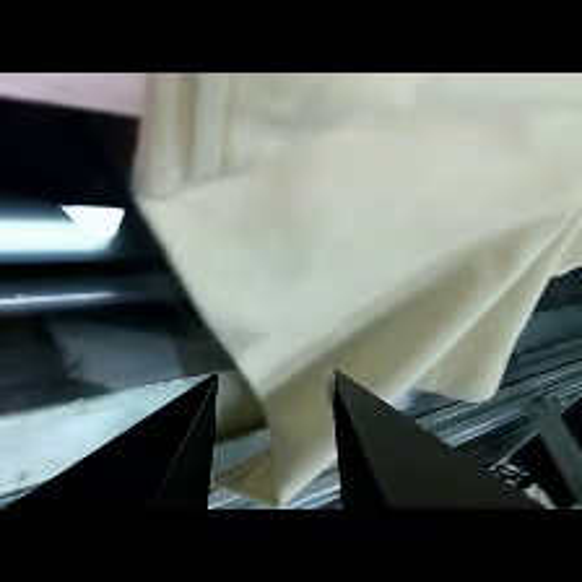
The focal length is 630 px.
Q: How far is point 455,411 beyond point 248,442 as seen from the camera?
A: Approx. 13.8 centimeters
Q: How far is point 572,442 beyond point 284,393 as seen from the camera?
A: Approx. 21.1 centimeters
Q: How far is point 450,414 beyond point 242,440 as seen from the camera?
A: Approx. 14.2 centimeters
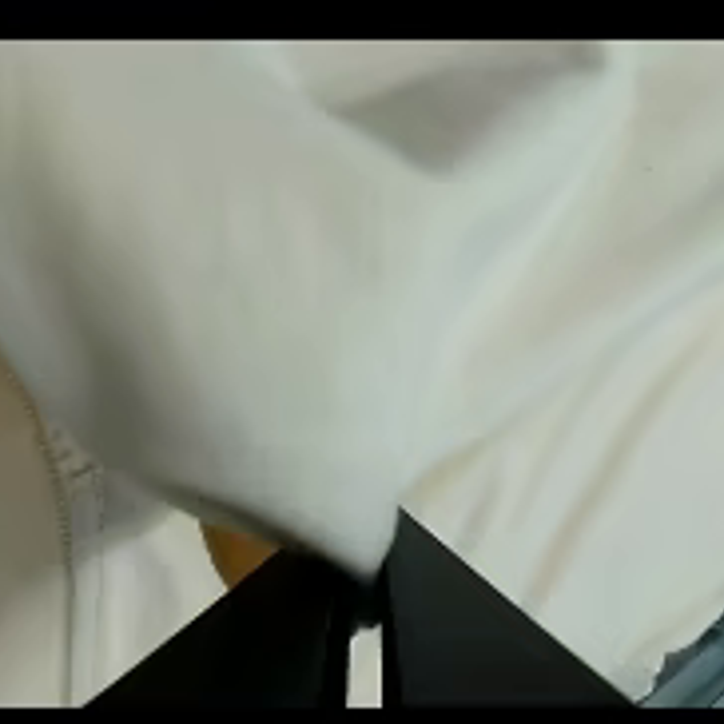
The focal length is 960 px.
Q: How far is point 618,320 beyond point 479,69 as seen from the camera?
A: Approx. 8.0 centimeters
Q: How far is point 662,367 beyond point 586,85 as seen from the camera?
A: Approx. 9.4 centimeters
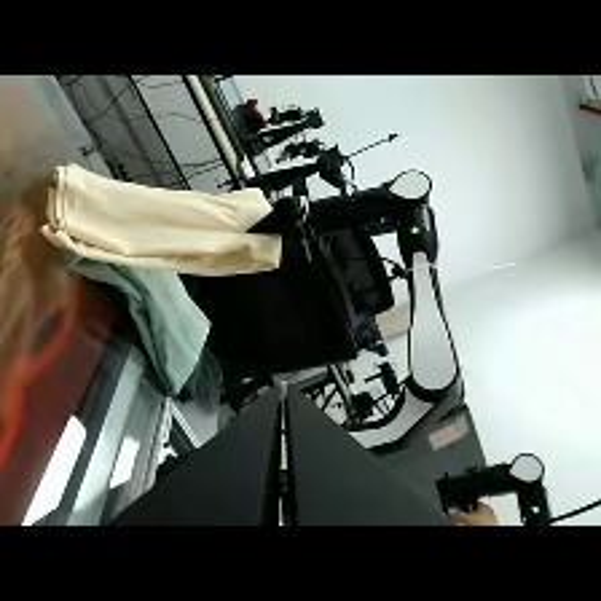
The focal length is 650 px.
Q: How far is point 470,232 beyond point 20,414 as seen from the camera?
A: Approx. 478.4 centimeters
Q: How far is point 556,97 beyond point 20,159 as seen from the camera?
A: Approx. 404.1 centimeters
